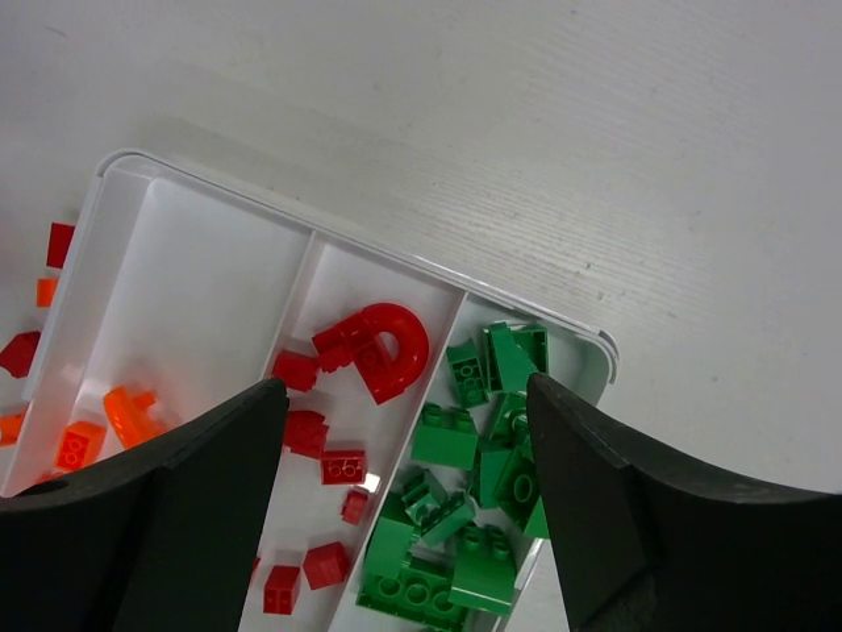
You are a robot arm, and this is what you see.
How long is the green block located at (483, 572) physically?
Measured along its longest side, the green block located at (483, 572) is about 1.8 inches.
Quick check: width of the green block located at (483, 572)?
A gripper closing on the green block located at (483, 572) needs an opening of about 1.2 inches.
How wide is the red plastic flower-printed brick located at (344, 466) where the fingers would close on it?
Measured across, the red plastic flower-printed brick located at (344, 466) comes to 1.0 inches.
